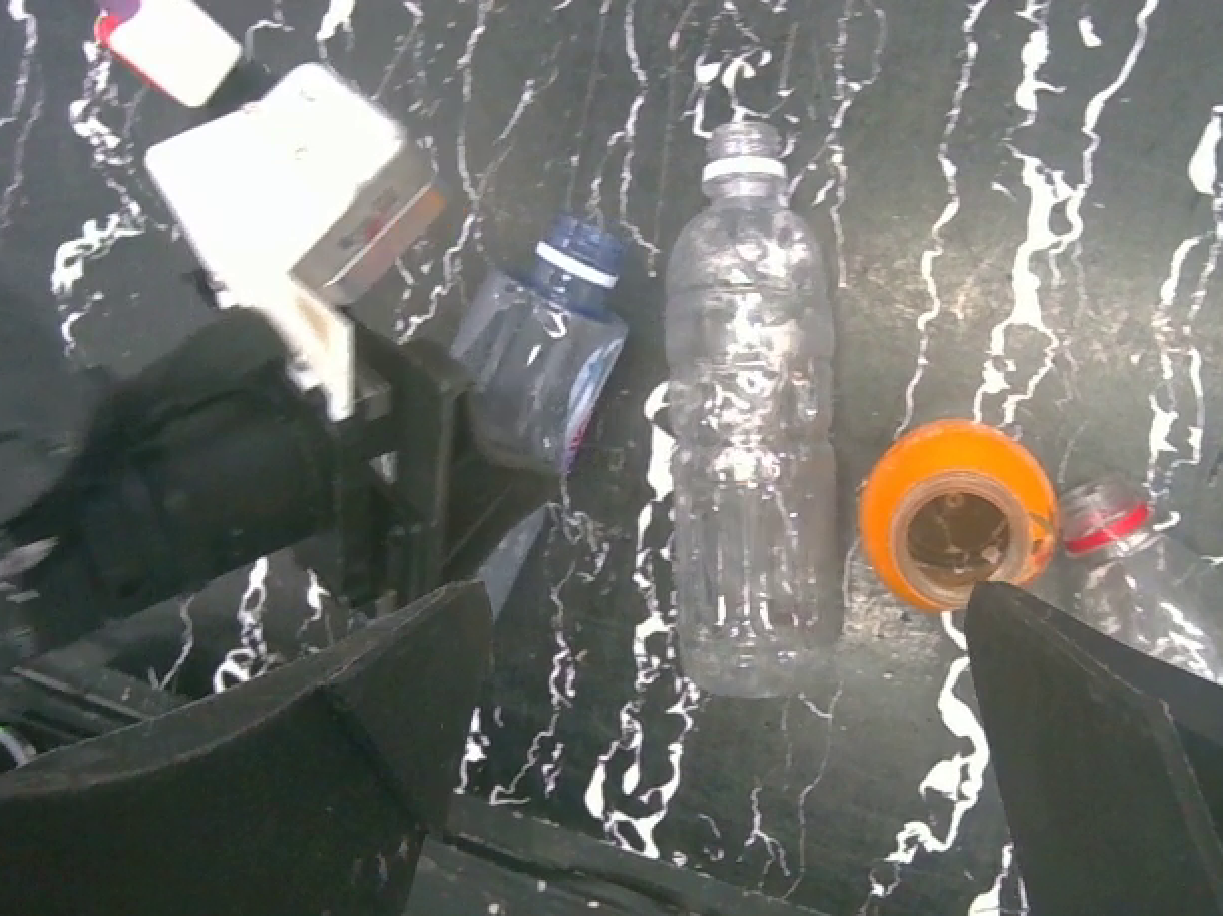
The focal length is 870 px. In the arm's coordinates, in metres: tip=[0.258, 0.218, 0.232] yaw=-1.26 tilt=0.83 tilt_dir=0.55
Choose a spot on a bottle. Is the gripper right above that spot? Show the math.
Bottle: pixel (750, 329)
Going straight down, the gripper lands at: (858, 497)
Offset right in the picture ~ -0.038 m
Offset up in the picture ~ 0.067 m
Picture right, in the arm's axes = (cos(yaw), sin(yaw)) = (cos(-1.26), sin(-1.26)) = (0.306, -0.952)
Picture up, in the arm's axes = (-sin(yaw), cos(yaw)) = (0.952, 0.306)
Move = offset right * picture right + offset up * picture up = -0.038 * (0.306, -0.952) + 0.067 * (0.952, 0.306) = (0.052, 0.057) m
New position = tip + move = (0.258, 0.218) + (0.052, 0.057) = (0.310, 0.275) m
Distance to move = sqrt(0.052**2 + 0.057**2) = 0.077 m
Lined up (within 0.02 m)? 0.077 >= 0.02, so no
